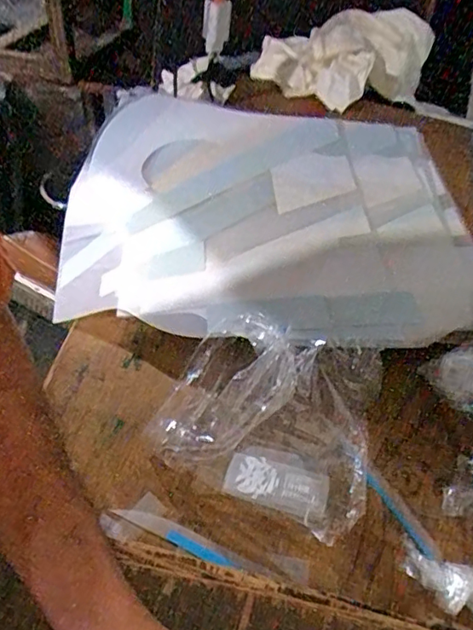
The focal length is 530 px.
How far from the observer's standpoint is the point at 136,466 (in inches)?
21.79

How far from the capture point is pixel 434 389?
2.025 ft

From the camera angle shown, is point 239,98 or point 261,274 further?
point 239,98

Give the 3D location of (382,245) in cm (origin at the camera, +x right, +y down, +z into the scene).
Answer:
(20.9, -9.9, 76.4)

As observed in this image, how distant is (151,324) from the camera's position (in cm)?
63.9

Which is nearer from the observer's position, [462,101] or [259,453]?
[259,453]

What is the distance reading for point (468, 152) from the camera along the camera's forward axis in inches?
39.20

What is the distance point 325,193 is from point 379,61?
16.30 inches

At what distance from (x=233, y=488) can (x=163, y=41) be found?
2.879ft

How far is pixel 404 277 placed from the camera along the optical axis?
0.713 meters

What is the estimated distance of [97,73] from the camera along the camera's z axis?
121.3 centimetres

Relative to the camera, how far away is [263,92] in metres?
1.069

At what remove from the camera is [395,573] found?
1.573ft

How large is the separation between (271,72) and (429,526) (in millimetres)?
861

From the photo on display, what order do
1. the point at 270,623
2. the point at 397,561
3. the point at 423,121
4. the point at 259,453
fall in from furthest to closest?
the point at 423,121 → the point at 259,453 → the point at 397,561 → the point at 270,623

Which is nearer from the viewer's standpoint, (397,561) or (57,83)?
(397,561)

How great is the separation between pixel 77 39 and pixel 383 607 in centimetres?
122.3

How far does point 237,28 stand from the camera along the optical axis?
105.2 cm

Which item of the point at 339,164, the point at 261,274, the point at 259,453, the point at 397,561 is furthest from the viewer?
the point at 339,164

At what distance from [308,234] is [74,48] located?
792 mm

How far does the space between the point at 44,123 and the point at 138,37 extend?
1.407ft

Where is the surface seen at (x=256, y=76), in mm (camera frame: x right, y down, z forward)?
(39, -460, 1065)

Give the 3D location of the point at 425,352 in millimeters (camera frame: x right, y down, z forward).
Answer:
(226, 45, 628)
